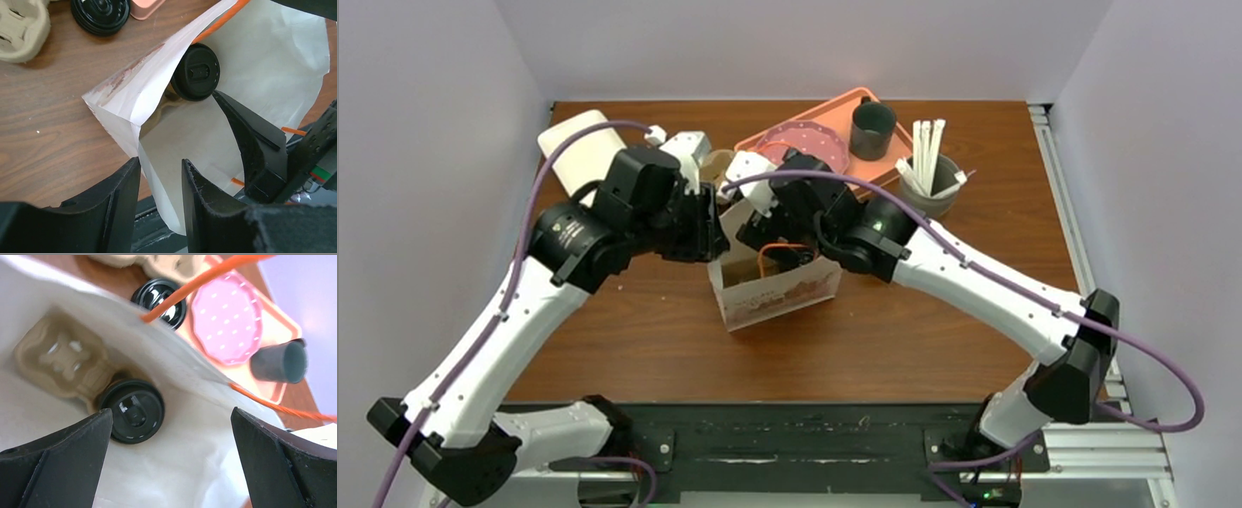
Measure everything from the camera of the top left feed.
the spare pulp carrier located at (21, 29) lateral displacement (centimeters):
left by 22.2
end effector to the spare pulp carrier located at (21, 29) axial (centimeters):
24.4
